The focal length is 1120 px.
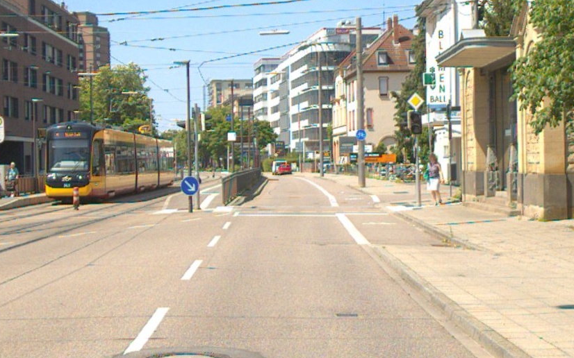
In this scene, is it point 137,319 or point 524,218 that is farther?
point 524,218

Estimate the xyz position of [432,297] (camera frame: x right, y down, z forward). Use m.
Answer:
(1.70, 1.33, 13.10)

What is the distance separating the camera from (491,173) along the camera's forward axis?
110 ft

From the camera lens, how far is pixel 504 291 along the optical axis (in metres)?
12.9

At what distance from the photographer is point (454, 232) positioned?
24.5 meters

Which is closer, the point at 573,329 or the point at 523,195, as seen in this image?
the point at 573,329

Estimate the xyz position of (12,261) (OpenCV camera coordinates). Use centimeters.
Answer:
(-468, 135, 1918)

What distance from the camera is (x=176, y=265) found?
1754cm

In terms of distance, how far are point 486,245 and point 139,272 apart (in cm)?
693

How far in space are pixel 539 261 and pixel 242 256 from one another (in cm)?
503

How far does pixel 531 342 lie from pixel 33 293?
708cm

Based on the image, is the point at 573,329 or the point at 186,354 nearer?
the point at 186,354

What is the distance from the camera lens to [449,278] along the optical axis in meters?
14.6

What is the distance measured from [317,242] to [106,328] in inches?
477

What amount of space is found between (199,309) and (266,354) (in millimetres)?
2934

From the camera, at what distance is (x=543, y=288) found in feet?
42.8

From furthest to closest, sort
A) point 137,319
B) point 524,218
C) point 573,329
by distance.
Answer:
1. point 524,218
2. point 137,319
3. point 573,329

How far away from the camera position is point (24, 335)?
10540 millimetres

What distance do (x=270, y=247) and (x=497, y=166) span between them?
14581 mm

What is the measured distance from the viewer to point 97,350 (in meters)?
9.50

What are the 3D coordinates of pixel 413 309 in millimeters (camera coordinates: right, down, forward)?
(1381, 1355, 12251)

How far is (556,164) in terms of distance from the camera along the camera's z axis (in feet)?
85.5

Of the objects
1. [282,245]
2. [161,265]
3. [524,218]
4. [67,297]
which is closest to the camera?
[67,297]
